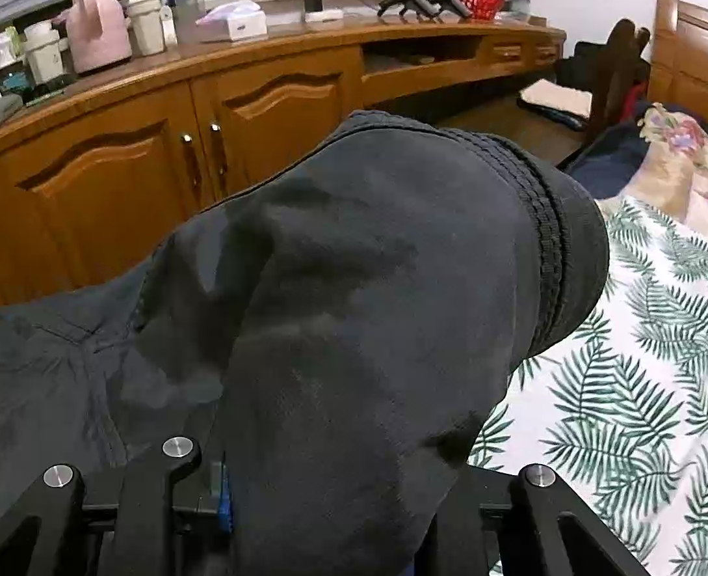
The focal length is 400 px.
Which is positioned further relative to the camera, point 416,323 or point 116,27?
point 116,27

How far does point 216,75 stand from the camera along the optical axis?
1.952 feet

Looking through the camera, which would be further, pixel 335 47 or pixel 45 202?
pixel 335 47

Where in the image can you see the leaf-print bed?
(660, 380)

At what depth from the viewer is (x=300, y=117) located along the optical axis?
2.476 feet

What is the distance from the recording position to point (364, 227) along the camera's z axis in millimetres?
102

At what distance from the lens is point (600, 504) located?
258mm

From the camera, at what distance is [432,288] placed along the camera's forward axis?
9.8cm

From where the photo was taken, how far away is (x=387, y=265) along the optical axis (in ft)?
0.323

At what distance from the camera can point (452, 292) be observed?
99 millimetres

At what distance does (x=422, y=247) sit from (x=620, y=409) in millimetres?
365

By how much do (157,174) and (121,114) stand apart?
12.7 centimetres

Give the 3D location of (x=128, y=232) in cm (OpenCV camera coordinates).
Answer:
(-39.6, -9.7, 63.6)

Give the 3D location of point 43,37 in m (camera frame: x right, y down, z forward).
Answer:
(-0.621, -0.520, 0.532)

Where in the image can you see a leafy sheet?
(660, 347)

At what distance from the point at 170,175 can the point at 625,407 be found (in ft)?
2.426

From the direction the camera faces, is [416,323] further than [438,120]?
No

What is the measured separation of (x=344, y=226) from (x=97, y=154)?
62.0 centimetres

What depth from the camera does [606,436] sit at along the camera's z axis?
1.015ft
